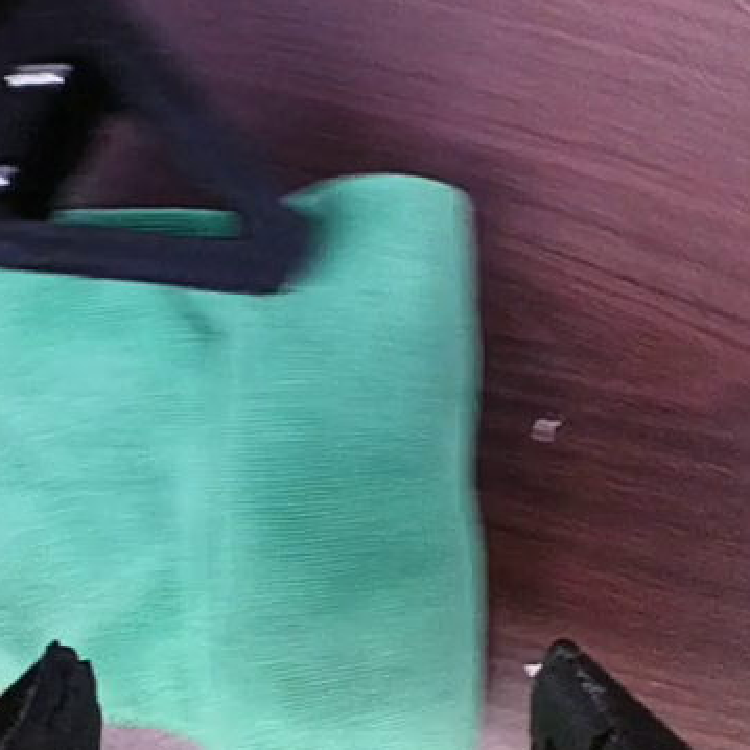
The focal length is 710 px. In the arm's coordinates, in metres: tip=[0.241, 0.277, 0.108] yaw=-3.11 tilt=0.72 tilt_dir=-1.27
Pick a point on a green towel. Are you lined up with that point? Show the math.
Green towel: pixel (310, 592)
Where the gripper would land if lowered straight down: (370, 621)
Gap right in the image ≈ -0.013 m
Gap up in the image ≈ 0.007 m
Image right, in the arm's axes = (cos(yaw), sin(yaw)) = (cos(-3.11), sin(-3.11)) = (-1.000, -0.032)
Image up, in the arm's axes = (-sin(yaw), cos(yaw)) = (0.032, -1.000)
Move = gap right * image right + gap up * image up = -0.013 * (-1.000, -0.032) + 0.007 * (0.032, -1.000) = (0.013, -0.007) m
Target = tip + move = (0.241, 0.277) + (0.013, -0.007) = (0.254, 0.270) m
Distance to move = sqrt(0.013^2 + (-0.007)^2) = 0.015 m
Lined up (within 0.02 m)? 0.015 < 0.02, so yes
